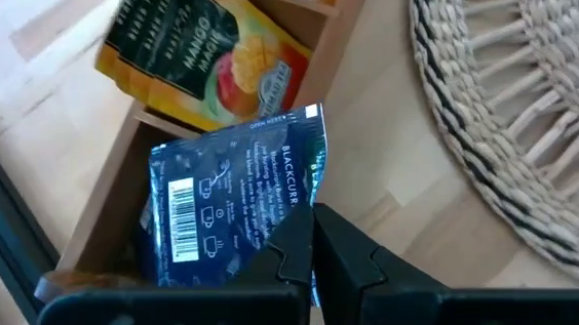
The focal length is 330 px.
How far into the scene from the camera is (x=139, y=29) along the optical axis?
13.0 cm

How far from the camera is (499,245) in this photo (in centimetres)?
17.4

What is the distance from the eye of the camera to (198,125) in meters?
0.14

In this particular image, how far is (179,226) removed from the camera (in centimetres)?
12.7

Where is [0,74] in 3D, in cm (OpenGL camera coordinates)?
(-19.0, 5.8, -21.4)

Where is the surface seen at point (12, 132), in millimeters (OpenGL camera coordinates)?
(-177, 19, -208)

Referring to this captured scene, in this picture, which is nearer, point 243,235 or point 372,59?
point 243,235

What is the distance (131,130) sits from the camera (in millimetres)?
150

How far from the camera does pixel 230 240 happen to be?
0.12 meters

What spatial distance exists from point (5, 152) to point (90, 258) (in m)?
0.12

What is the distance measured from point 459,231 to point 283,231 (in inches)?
5.25

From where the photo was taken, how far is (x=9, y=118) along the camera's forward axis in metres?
0.21

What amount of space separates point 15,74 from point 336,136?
0.21 meters

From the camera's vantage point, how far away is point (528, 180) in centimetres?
17.4

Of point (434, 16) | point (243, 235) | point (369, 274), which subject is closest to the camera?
point (369, 274)

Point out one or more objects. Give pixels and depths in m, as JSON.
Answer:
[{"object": "brown wooden box", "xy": [334, 41], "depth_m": 0.154}, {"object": "orange sachet", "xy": [201, 46], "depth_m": 0.142}, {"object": "dark blue tea sachet", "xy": [232, 201], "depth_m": 0.122}]

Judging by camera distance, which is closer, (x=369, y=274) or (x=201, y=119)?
(x=369, y=274)

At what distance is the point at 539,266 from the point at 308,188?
143 mm
